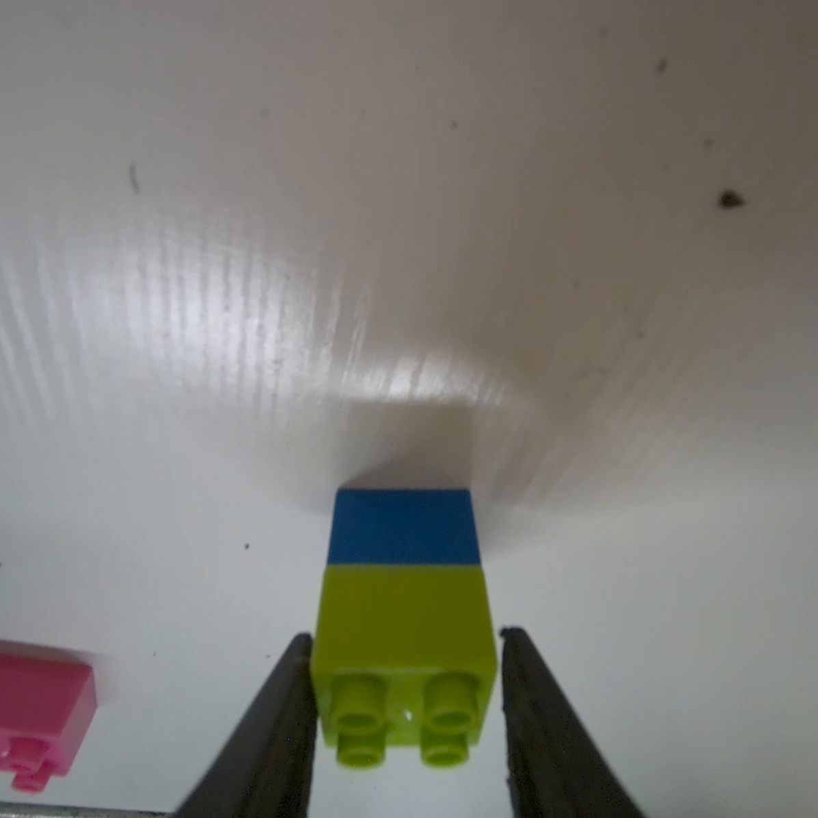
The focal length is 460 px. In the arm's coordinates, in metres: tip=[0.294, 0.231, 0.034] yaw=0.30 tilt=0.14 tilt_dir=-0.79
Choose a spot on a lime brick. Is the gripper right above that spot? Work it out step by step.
Lime brick: pixel (403, 631)
Spot straight below the gripper: (403, 664)
Gap right in the picture ≈ 0.000 m
Gap up in the picture ≈ 0.017 m
Picture right, in the arm's axes = (cos(yaw), sin(yaw)) = (cos(0.30), sin(0.30)) = (0.955, 0.296)
Picture up, in the arm's axes = (-sin(yaw), cos(yaw)) = (-0.296, 0.955)
Move = gap right * picture right + gap up * picture up = 0.000 * (0.955, 0.296) + 0.017 * (-0.296, 0.955) = (-0.005, 0.016) m
Goal = tip + move = (0.294, 0.231) + (-0.005, 0.016) = (0.289, 0.247) m
Distance to move = sqrt((-0.005)^2 + 0.016^2) = 0.017 m
Lined up (within 0.02 m)? 0.017 < 0.02, so yes
